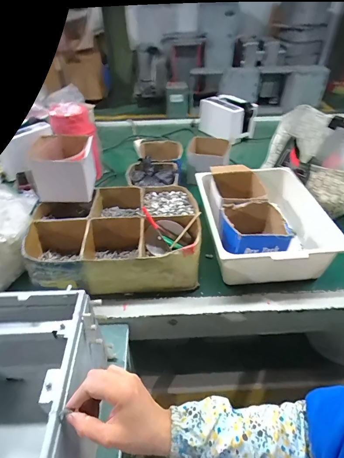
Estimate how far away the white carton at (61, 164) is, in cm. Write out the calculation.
Edge pixels: (28, 167), (95, 168)
Physical size ≈ 17.5 cm
Size in the image = √((95 - 28)² + (168 - 167)²) = 67 px
Focal length ≈ 290 px
Depth = focal length × physical size / size in the image = 290 × 17.5 / 67 = 75.7 cm
